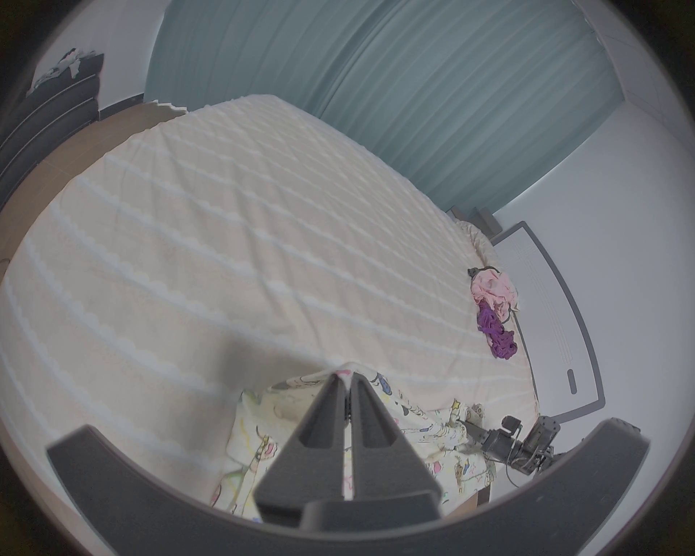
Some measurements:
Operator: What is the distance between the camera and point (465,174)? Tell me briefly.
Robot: 124.1 cm.
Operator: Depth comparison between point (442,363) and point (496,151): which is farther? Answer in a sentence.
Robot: I'd go with point (496,151).
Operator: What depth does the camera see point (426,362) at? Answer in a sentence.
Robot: It's roughly 35.8 cm from the lens.
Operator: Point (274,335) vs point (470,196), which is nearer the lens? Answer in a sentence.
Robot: Point (274,335) sits closer.
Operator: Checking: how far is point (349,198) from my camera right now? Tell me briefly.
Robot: Roughly 51.2 cm.
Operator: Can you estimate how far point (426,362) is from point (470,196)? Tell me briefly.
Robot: Around 166.9 cm.
